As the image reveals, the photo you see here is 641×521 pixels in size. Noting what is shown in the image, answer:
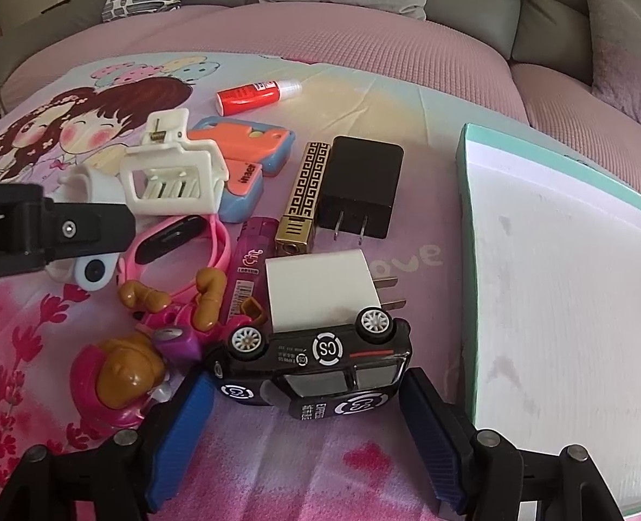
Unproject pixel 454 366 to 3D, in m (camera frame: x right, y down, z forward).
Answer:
(0.059, 0.045, 0.132)

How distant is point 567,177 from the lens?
200 millimetres

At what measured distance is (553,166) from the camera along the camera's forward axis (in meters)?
0.20

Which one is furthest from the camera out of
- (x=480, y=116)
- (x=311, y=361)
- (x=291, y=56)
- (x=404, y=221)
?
(x=291, y=56)

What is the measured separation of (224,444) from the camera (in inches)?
4.27

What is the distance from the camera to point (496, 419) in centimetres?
11.5

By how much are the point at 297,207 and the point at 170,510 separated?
0.483ft

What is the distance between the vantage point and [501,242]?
175mm

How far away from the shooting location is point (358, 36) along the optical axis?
1.418ft

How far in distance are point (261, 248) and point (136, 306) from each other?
6.6 centimetres

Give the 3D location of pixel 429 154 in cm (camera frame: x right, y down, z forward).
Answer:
(8.0, -7.7, 22.6)

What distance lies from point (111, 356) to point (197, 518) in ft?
0.22

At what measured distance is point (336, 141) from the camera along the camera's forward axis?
0.19 m

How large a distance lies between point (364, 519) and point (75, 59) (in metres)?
0.99

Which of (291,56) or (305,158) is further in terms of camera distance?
(291,56)

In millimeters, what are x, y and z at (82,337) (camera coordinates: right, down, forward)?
(-116, 36, 129)

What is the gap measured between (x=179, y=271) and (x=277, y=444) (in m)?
0.10

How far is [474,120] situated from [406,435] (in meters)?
0.28

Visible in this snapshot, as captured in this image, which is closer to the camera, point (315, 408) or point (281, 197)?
point (315, 408)

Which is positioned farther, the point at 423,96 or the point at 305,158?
the point at 423,96

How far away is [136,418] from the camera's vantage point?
9.5 centimetres

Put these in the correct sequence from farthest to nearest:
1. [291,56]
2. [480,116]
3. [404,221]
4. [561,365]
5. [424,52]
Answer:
[424,52]
[291,56]
[480,116]
[404,221]
[561,365]

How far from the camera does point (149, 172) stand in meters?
0.15
